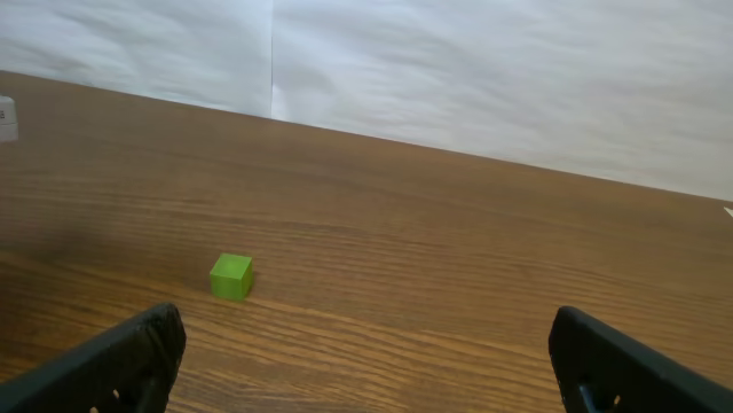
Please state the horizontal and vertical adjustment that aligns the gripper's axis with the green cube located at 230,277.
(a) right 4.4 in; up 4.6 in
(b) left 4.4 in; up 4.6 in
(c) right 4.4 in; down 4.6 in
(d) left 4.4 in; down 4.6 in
d
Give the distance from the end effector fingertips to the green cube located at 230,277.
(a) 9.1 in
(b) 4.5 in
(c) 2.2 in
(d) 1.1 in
a
